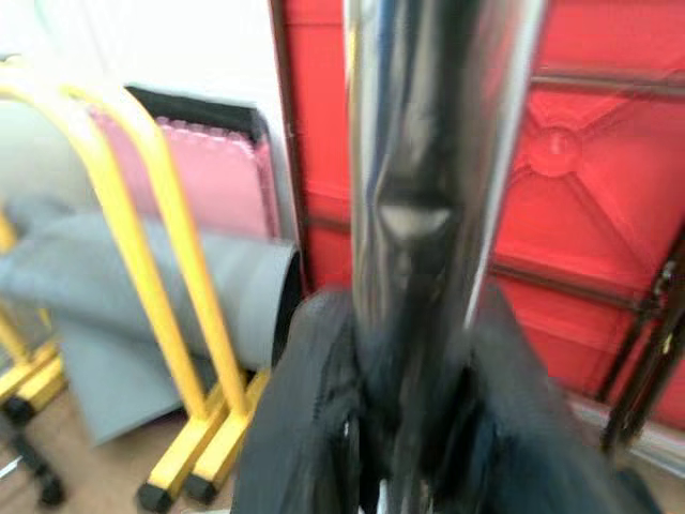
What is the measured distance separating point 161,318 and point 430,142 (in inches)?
29.83

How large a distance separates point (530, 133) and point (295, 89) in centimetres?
38.2

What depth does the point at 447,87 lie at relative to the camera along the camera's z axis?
0.07 metres

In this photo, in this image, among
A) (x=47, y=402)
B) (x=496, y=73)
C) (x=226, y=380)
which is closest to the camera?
(x=496, y=73)

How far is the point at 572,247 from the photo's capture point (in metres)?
0.62

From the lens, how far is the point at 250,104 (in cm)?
87.5

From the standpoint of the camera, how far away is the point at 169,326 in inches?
29.87

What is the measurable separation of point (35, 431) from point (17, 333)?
228 mm

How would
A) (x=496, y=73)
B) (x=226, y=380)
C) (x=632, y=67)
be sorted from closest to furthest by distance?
1. (x=496, y=73)
2. (x=632, y=67)
3. (x=226, y=380)

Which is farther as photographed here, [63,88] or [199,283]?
[199,283]

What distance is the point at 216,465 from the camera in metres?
0.85

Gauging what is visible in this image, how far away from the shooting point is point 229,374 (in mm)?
842

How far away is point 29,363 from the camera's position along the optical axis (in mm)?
1059

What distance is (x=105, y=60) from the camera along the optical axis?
3.418 feet

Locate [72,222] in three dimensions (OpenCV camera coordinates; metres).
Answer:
(-0.597, -0.067, 0.957)

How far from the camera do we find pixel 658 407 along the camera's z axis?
0.69 metres

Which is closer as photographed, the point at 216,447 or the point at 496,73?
the point at 496,73

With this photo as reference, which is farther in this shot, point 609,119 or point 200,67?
point 200,67

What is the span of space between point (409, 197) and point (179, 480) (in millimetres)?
956

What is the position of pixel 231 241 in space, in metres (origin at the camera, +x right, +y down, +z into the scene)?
(-0.223, -0.022, 0.877)

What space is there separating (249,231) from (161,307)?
28.6cm

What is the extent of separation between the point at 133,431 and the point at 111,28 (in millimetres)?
907

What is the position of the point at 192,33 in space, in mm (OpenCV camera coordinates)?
(-301, -438, 866)
